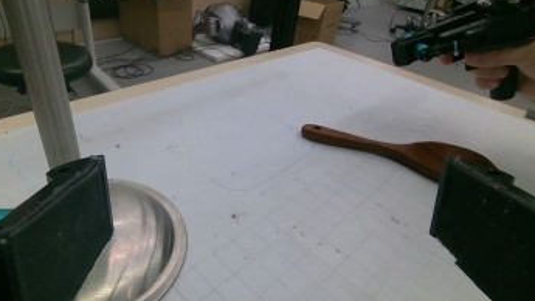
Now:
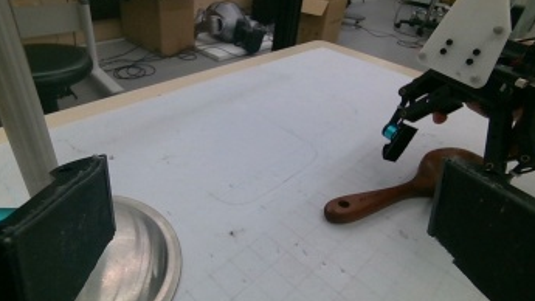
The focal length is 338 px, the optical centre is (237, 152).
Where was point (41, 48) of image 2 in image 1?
hidden
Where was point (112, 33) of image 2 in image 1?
[109, 32]
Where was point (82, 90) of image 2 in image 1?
[81, 88]
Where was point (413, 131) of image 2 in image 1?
moved
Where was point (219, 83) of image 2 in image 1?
[220, 79]
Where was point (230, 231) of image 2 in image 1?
[232, 214]
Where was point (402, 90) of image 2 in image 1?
moved
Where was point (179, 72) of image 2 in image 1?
[176, 72]
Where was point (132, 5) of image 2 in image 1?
[131, 5]
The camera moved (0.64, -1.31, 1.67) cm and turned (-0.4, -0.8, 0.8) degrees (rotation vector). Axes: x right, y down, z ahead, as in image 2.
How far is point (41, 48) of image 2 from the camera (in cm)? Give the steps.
Same point in image 1: hidden, so can't triangulate
Depth ≈ 115.5 cm
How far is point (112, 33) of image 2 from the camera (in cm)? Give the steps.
Same point in image 1: (109, 32)
Lens distortion: small
Without the rotation = (109, 32) rotated by (0.4, 0.8, -0.8) degrees = (112, 32)
Shift in y = 32 - 33 = -1 px, too small to triangulate
Depth ≈ 256.2 cm
